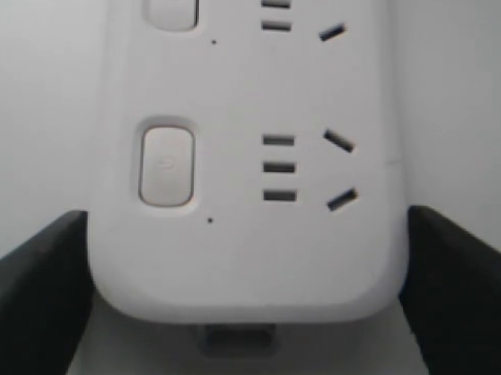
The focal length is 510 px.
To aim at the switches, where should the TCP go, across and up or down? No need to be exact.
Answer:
2 cm to the left and 3 cm up
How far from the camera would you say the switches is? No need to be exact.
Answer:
11 cm
